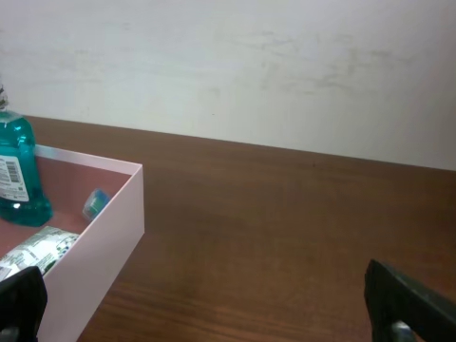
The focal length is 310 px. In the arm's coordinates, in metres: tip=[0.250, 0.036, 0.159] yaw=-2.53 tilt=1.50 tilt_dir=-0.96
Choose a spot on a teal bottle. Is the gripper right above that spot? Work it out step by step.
Teal bottle: at (0, 134)
Going straight down, the gripper lands: below the picture
Gap right in the picture ≈ -0.188 m
Gap up in the picture ≈ 0.214 m
Picture right, in the arm's axes = (cos(yaw), sin(yaw)) = (cos(-2.53), sin(-2.53)) = (-0.819, -0.574)
Picture up, in the arm's axes = (-sin(yaw), cos(yaw)) = (0.574, -0.819)
Move = gap right · picture right + gap up · picture up = -0.188 · (-0.819, -0.574) + 0.214 · (0.574, -0.819) = (0.277, -0.067) m
Goal = tip + move = (0.250, 0.036) + (0.277, -0.067) = (0.527, -0.031) m
Length of the move = √(0.277² + (-0.067)²) = 0.285 m
Lined up (within 0.02 m)? 0.285 ≥ 0.02, so no
